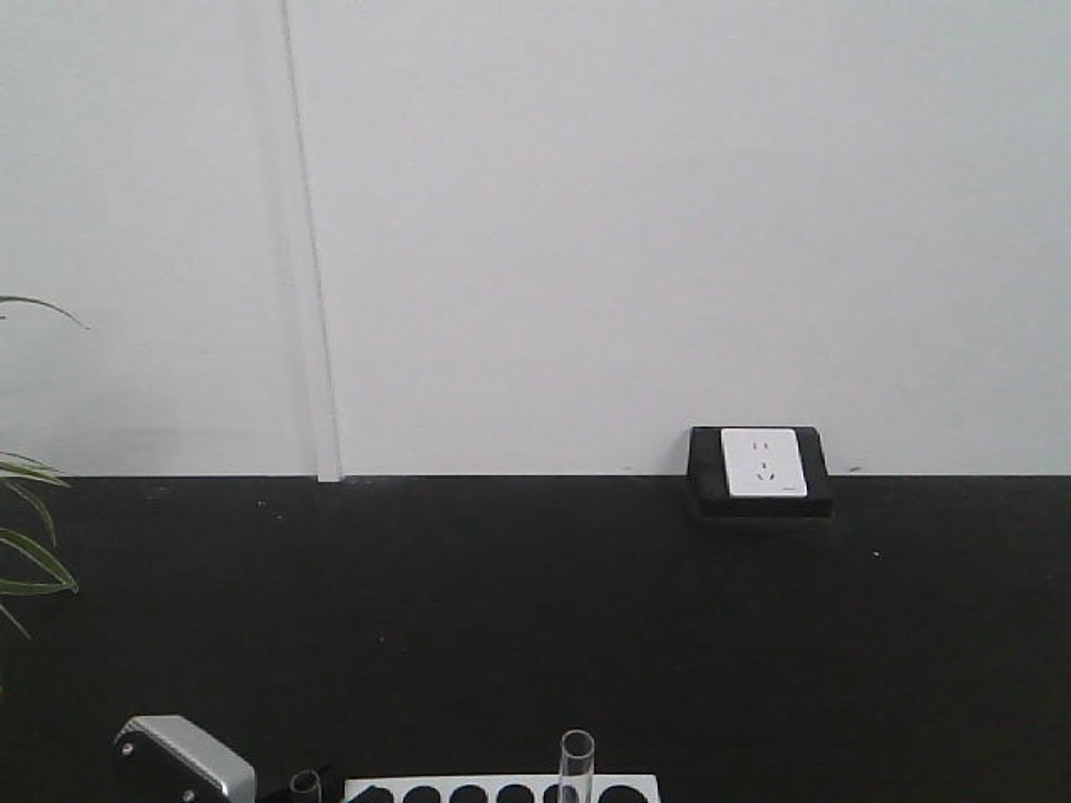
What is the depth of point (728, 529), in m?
0.92
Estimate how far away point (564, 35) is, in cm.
80.3
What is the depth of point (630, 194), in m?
0.86
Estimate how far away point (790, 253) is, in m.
0.89
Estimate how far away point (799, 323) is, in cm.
92.3
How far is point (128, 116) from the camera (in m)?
0.83
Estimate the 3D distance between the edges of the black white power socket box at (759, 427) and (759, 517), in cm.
10.6
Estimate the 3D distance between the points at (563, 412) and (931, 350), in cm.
42.6
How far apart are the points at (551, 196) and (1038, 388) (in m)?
0.61
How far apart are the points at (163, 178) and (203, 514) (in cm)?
37.1
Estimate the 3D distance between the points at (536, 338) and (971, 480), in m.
0.56
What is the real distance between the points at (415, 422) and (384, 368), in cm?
7.7
